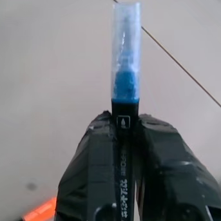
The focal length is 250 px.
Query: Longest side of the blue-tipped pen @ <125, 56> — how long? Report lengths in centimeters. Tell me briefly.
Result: In real life, the blue-tipped pen @ <125, 56> is about 3.7 centimetres long.
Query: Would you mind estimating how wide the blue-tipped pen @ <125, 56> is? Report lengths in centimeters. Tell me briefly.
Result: The physical width of the blue-tipped pen @ <125, 56> comes out to 1.0 centimetres.
